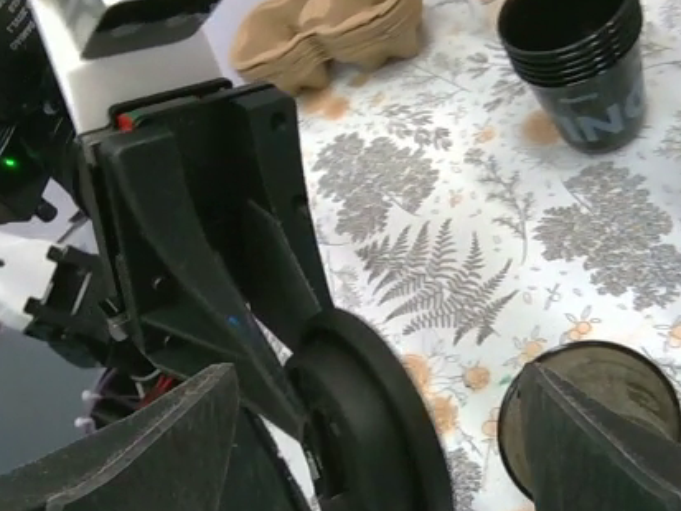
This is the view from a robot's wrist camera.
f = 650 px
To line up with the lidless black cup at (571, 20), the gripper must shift right.
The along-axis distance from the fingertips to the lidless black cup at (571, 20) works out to 35.6cm.
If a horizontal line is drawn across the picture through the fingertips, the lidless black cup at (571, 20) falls above it.
